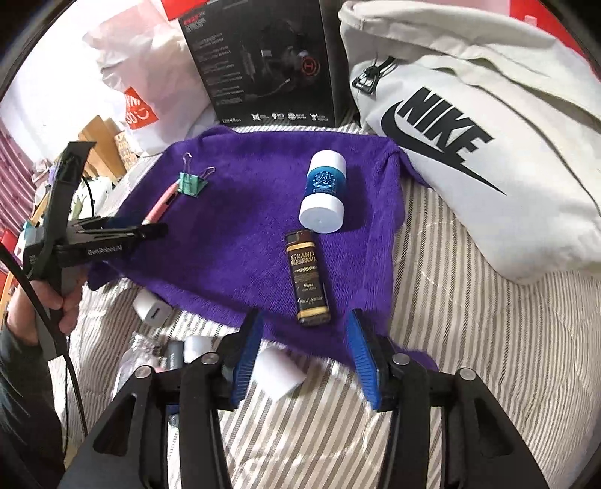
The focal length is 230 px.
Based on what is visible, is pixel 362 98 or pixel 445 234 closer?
pixel 445 234

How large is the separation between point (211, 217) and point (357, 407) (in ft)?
0.75

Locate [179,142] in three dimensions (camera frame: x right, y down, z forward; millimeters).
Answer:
(-198, -178, 292)

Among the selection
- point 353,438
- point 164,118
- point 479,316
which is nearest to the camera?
point 353,438

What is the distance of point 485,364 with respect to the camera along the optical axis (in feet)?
0.41

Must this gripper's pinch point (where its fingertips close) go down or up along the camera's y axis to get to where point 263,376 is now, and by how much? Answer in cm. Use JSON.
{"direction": "down", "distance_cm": 4.0}

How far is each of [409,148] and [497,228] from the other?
111mm

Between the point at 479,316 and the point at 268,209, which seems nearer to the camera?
the point at 479,316

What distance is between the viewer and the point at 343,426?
127mm

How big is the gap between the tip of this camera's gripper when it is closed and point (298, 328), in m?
0.03

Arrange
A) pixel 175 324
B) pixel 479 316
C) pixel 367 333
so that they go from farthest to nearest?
1. pixel 175 324
2. pixel 479 316
3. pixel 367 333

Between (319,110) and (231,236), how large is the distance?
0.703ft

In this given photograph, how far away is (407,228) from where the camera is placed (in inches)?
7.75

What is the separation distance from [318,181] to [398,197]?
0.07 m

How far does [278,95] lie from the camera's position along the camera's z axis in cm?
27.1

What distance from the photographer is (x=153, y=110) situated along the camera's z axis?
0.26m

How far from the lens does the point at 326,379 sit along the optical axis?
147 millimetres

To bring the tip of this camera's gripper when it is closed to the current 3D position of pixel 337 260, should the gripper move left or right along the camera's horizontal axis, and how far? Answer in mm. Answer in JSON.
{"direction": "right", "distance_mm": 25}

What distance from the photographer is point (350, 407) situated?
0.13 meters

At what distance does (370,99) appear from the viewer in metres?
0.21

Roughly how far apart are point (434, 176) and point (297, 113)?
0.722 ft

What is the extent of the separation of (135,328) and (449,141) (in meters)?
0.35

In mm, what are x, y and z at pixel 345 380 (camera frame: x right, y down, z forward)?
(28, 87, 144)

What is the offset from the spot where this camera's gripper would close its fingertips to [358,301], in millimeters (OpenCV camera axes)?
(36, -5, 28)

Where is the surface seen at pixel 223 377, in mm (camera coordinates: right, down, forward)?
(-29, 42, 69)

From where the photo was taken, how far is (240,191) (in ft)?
0.82

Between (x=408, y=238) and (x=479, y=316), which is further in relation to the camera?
(x=408, y=238)
